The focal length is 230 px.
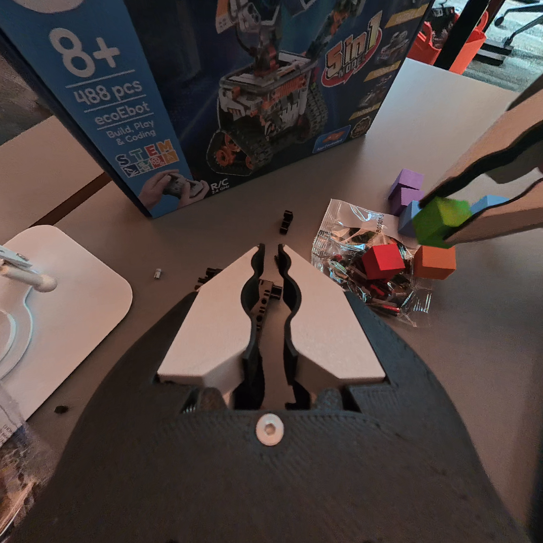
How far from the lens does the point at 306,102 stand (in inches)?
8.93

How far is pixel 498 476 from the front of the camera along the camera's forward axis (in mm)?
171

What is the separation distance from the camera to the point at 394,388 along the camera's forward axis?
2.39 inches

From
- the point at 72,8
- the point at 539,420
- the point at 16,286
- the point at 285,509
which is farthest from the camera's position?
the point at 16,286

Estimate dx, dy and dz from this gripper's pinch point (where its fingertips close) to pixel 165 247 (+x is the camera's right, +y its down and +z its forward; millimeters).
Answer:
(-117, -12, 101)

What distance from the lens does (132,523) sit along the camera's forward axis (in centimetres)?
3.8

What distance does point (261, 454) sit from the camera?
45 millimetres

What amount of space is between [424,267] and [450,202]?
0.234 ft

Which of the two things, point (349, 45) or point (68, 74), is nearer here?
point (68, 74)

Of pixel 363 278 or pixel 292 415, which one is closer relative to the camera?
pixel 292 415

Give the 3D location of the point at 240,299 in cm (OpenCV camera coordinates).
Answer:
(-1.2, 1.1, 9.1)

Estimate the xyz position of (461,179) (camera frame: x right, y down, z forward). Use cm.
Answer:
(12.5, -6.0, 14.9)

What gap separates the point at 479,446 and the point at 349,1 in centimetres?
35.3

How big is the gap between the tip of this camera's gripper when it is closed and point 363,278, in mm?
122

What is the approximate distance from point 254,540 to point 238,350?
4.0 centimetres

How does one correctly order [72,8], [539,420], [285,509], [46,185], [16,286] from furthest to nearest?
[46,185] → [16,286] → [539,420] → [72,8] → [285,509]

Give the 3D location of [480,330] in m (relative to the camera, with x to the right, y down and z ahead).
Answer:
(0.198, 0.056, 0.215)

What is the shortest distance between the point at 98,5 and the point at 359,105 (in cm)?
25.2

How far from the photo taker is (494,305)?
0.23m

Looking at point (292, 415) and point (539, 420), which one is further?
point (539, 420)

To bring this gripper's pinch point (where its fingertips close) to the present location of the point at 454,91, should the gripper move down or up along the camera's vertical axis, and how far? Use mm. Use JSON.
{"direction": "up", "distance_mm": 275}

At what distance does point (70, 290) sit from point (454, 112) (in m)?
0.56

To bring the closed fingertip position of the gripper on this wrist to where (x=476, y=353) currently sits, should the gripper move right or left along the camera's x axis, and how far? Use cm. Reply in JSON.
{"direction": "right", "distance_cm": 18.6}

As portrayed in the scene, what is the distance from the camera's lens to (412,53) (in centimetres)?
137.5

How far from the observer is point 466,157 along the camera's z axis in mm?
147

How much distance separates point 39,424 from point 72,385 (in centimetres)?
3.3

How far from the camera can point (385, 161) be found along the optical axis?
30.5 cm
